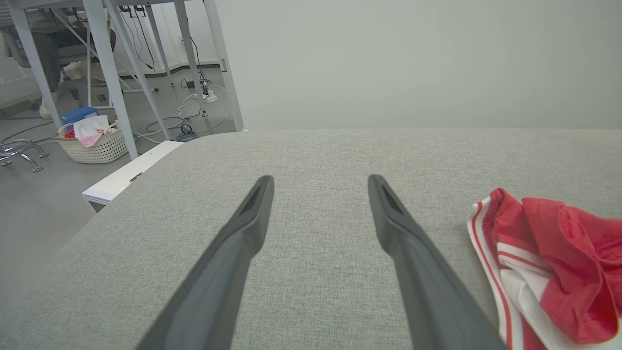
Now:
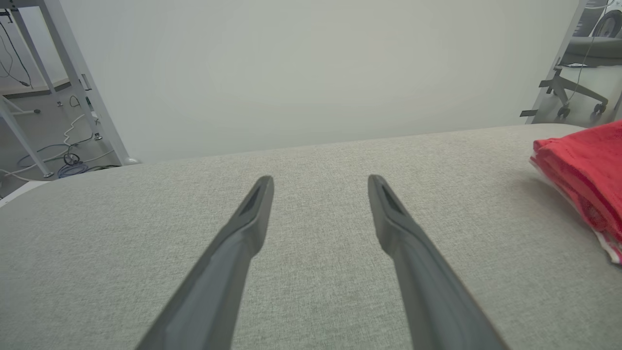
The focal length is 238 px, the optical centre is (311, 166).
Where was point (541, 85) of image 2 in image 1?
out of view
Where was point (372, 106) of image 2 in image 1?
[464, 99]
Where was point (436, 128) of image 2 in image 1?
[531, 127]
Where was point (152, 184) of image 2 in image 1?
[285, 142]
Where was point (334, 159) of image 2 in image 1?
[430, 138]
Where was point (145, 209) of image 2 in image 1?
[287, 156]
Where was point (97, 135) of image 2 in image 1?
[204, 112]
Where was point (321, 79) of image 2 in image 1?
[416, 70]
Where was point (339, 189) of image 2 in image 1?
[437, 159]
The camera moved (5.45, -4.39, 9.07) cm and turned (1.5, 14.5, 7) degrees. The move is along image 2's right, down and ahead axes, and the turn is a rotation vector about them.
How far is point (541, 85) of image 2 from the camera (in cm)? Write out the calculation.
Match in image 1: out of view, so can't triangulate
Estimated depth ≈ 67.8 cm
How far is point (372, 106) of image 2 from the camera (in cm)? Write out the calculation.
Match in image 1: (464, 99)
Lens distortion: small
Without the rotation = (464, 99) rotated by (-1.5, -14.5, -7) degrees = (381, 100)
Shift in x = 381 - 372 = 9 px, too small to triangulate
Estimated depth ≈ 62.8 cm
